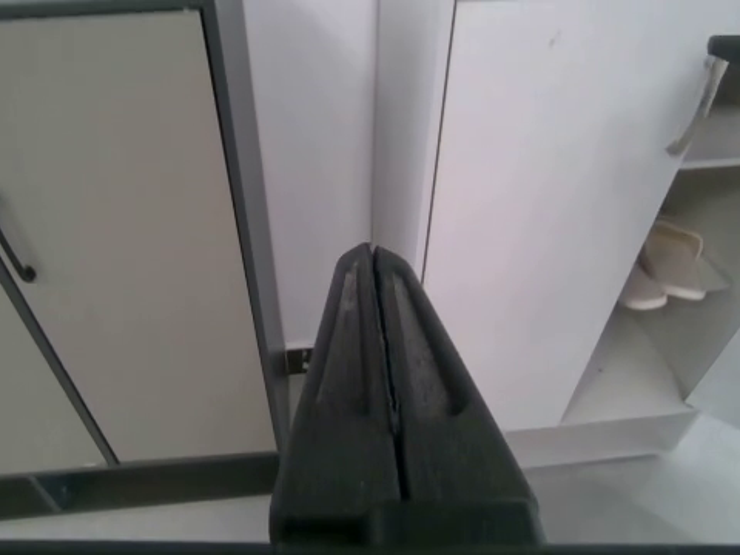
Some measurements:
1. distance from camera to the surface at 14,500?
[A] 49 cm
[B] 74 cm
[B] 74 cm
2. Can you measure the surface at 210,477 to the surface at 256,304?
[A] 26 cm
[B] 68 cm
[C] 42 cm
[D] 111 cm
[C] 42 cm
3. I need to know which is nearer the camera, the surface at 256,304 or the surface at 210,477.
[A] the surface at 256,304
[B] the surface at 210,477
[A] the surface at 256,304
4. How far away from the viewer does the surface at 45,247 sit?
[A] 22 cm
[B] 44 cm
[B] 44 cm
5. Looking at this photo, what's the depth of the surface at 113,37?
[A] 72 cm
[B] 34 cm
[B] 34 cm
